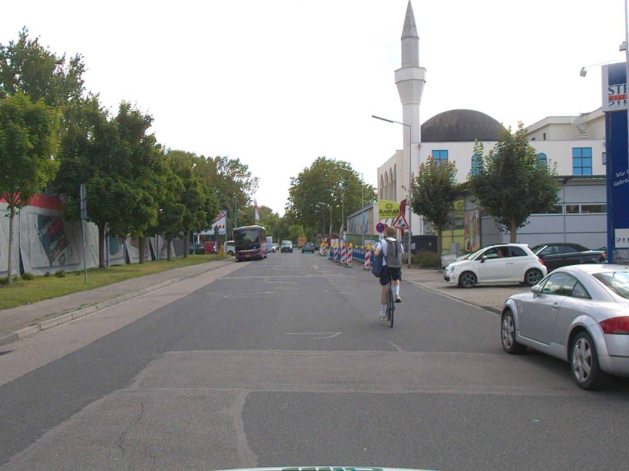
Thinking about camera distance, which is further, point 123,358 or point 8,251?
point 8,251

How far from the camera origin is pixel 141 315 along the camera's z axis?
15414mm

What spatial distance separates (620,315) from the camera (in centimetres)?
678

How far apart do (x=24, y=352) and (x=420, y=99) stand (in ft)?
217

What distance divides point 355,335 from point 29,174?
55.2 ft

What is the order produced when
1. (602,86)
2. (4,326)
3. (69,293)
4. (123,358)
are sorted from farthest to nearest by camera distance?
(69,293)
(602,86)
(4,326)
(123,358)

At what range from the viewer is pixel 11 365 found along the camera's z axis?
366 inches

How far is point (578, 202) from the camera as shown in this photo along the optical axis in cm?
3840

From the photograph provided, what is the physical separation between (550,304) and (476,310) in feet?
24.8

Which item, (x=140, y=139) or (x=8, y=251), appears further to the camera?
(x=140, y=139)

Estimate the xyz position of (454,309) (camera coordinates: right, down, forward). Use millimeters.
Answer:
(3456, 1732, 15797)

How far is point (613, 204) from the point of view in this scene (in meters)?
17.4

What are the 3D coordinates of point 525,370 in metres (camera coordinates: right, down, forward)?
(2.62, 1.60, 7.99)

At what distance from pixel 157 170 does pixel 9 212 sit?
9310 mm

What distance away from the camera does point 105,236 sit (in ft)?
118

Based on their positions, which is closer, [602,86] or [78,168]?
[602,86]

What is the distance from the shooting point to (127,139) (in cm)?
3477

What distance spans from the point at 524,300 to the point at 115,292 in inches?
678

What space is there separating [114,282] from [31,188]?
16.9ft

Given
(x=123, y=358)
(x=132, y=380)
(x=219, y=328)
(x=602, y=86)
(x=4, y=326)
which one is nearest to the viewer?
(x=132, y=380)

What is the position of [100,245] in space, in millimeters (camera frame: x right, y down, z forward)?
(-12121, 526, 35707)

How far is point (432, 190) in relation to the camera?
39.2 m

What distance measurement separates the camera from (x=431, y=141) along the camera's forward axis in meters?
77.5
